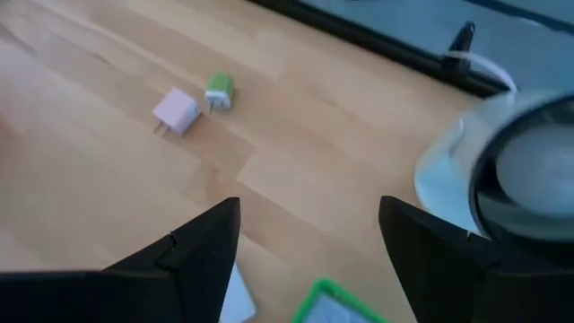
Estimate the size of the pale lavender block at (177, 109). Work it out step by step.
Physical size ≈ 4.6 cm
Edges: (165, 124), (190, 96)
Size in pixels = √((190 − 165)² + (124 − 96)²) = 38 px
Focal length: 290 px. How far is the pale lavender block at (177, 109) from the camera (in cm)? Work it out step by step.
Depth = focal length × physical size ÷ size in pixels = 290 × 4.6 ÷ 38 = 35.1 cm
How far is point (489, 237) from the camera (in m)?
0.181
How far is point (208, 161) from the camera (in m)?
0.353
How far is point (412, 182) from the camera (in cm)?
32.9
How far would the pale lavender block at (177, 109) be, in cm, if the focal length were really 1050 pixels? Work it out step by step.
Depth = focal length × physical size ÷ size in pixels = 1050 × 4.6 ÷ 38 = 127.1 cm
